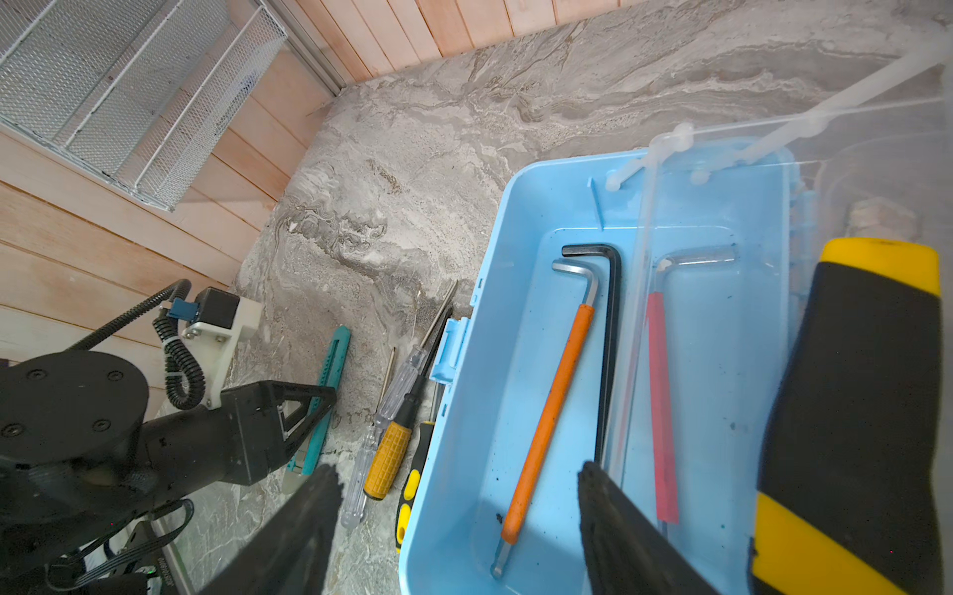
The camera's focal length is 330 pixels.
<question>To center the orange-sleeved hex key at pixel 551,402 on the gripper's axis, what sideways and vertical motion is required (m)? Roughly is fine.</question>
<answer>0.07 m to the right, 0.08 m down</answer>
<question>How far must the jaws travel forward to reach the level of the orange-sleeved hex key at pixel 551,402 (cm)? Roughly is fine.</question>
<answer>around 11 cm</answer>
